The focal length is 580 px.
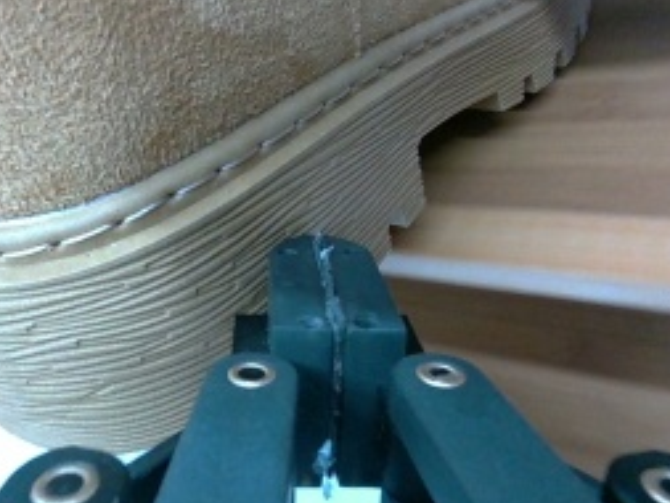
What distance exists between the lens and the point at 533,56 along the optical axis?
7.21 inches

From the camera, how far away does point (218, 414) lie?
64 mm

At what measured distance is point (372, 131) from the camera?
0.132 meters

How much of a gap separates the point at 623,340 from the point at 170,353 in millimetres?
291

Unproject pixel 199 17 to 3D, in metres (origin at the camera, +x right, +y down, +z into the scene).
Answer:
(-0.025, -0.044, 0.105)

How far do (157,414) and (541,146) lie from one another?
0.438 ft

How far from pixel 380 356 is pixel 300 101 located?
52 mm

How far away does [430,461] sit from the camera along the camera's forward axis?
0.210ft

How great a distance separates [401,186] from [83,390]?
0.098 meters

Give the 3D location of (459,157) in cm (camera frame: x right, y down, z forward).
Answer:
(3.8, -2.9, 18.6)

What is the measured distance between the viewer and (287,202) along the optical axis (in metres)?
0.109

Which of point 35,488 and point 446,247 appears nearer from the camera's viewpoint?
point 35,488

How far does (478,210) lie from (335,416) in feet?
0.325

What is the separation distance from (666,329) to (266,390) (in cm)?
31.0

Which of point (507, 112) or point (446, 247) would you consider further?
point (507, 112)

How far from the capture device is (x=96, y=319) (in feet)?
0.288

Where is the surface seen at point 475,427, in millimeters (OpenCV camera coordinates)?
(15, 19, 65)

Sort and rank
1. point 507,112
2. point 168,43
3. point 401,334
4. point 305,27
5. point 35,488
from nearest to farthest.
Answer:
point 35,488 → point 401,334 → point 168,43 → point 305,27 → point 507,112

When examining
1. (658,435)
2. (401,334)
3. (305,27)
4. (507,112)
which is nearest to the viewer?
(401,334)

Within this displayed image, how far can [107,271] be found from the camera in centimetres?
8.5

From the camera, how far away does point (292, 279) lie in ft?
0.300

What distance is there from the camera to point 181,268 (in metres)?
0.091

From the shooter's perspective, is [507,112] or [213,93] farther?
[507,112]
